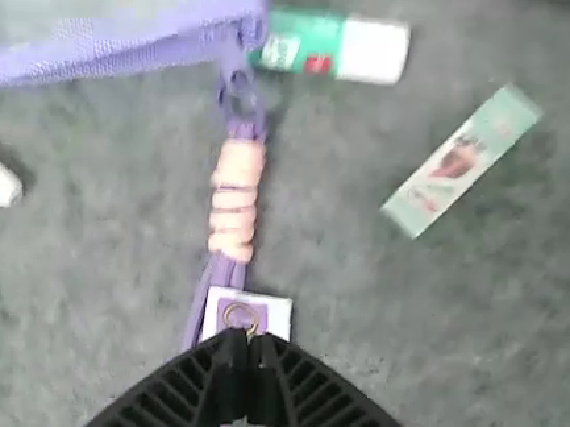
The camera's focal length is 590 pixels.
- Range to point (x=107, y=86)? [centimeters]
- approx. 22cm
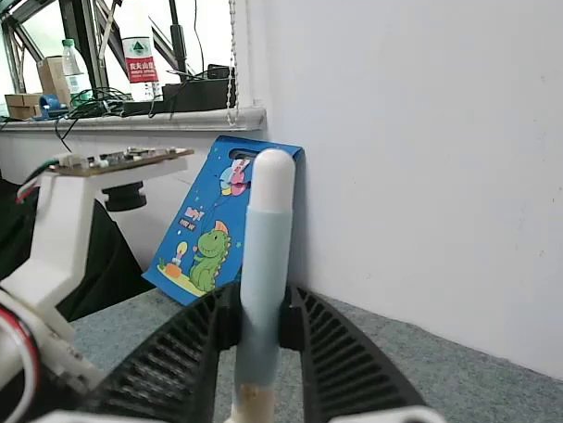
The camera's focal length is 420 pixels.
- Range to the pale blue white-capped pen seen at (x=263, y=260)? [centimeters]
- approx. 12cm
